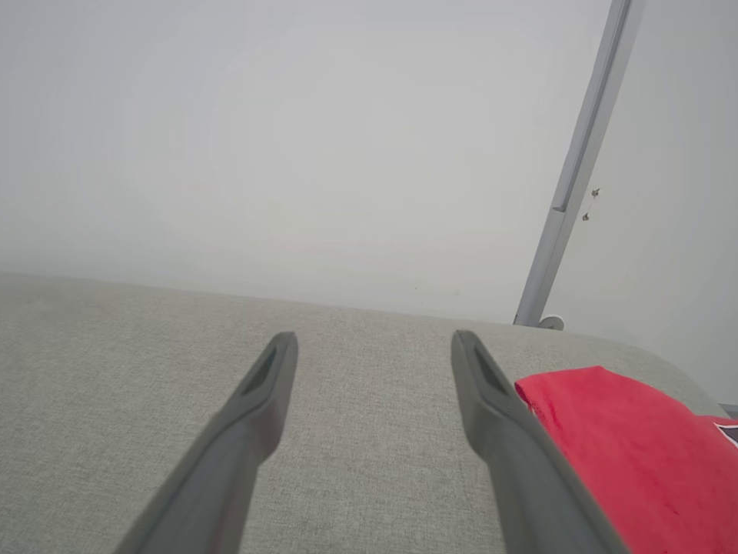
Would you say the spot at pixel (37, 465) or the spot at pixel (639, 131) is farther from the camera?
Looking at the spot at pixel (37, 465) and the spot at pixel (639, 131), the one further back is the spot at pixel (639, 131).

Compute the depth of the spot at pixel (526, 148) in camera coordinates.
From where the picture was taken, the spot at pixel (526, 148) is about 0.524m away.

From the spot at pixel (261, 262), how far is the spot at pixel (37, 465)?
In the real scene, the spot at pixel (261, 262) and the spot at pixel (37, 465) are separated by 0.404m, point to point.

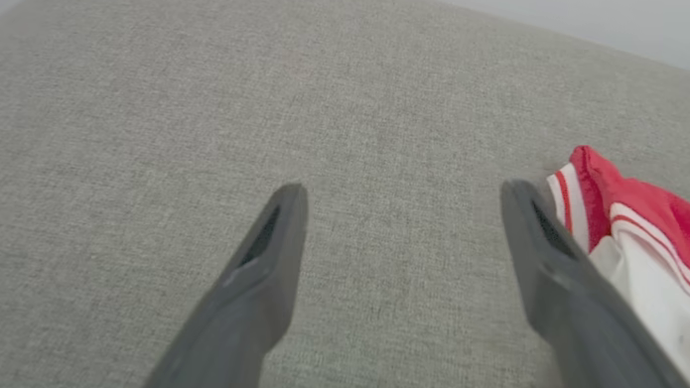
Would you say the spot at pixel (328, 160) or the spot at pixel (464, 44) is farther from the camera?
Looking at the spot at pixel (328, 160) and the spot at pixel (464, 44), the one further back is the spot at pixel (464, 44).

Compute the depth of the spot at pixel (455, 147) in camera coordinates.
From where the picture was taken, the spot at pixel (455, 147) is about 0.253m away.

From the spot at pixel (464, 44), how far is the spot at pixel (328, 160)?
In the real scene, the spot at pixel (464, 44) and the spot at pixel (328, 160) are separated by 0.158m, point to point.

